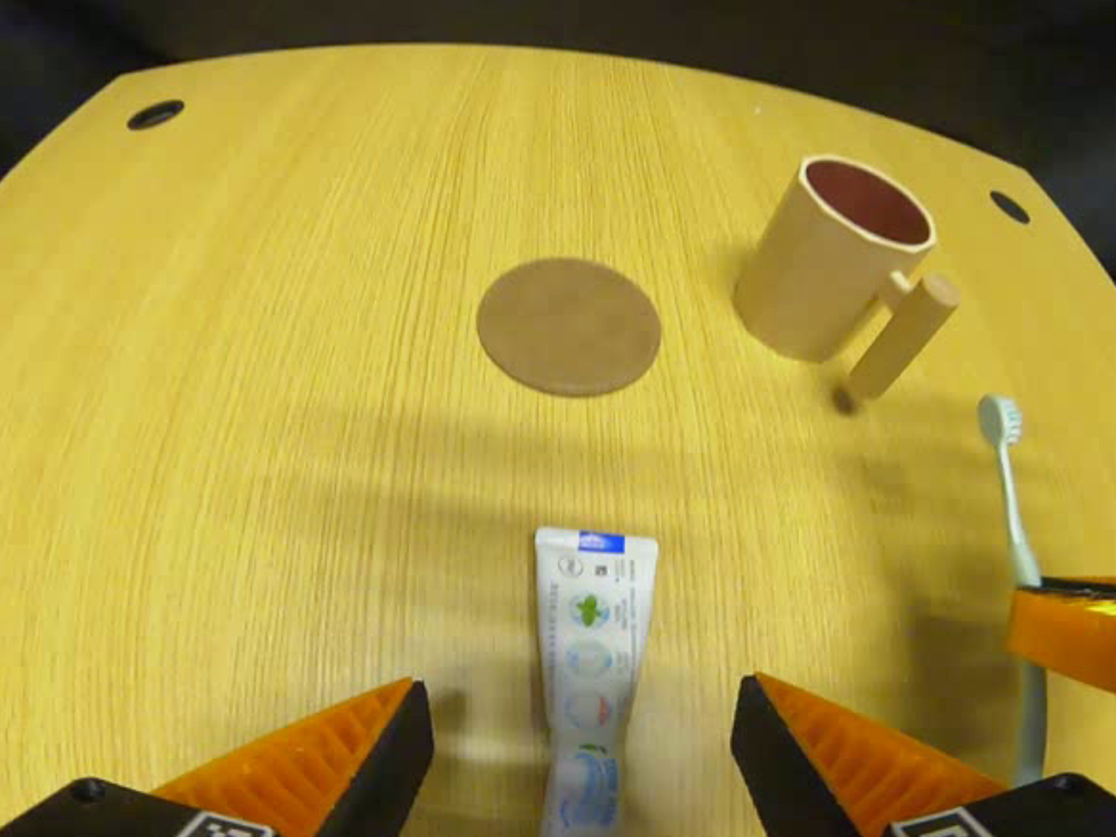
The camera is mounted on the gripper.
Across the image, toward the tan cup at (832,258), which way does the round brown coaster at (572,327) need to go? Left or right? Answer: right
Moving the tan cup at (832,258) horizontally to reach the toothpaste at (591,706): right or left? Answer: left
Can you tell whether the round brown coaster at (572,327) is farther from the camera or closer to it than the toothpaste at (591,706)? Answer: farther
Down or up in the picture: which way must the toothpaste at (591,706) go to end up at the round brown coaster at (572,327)? Answer: up
Image-space vertical direction needed to move the toothpaste at (591,706) onto the tan cup at (832,258): up or down? Answer: up
Can you tell me if the round brown coaster at (572,327) is too wide for a gripper that opens to 20 cm? Answer: no
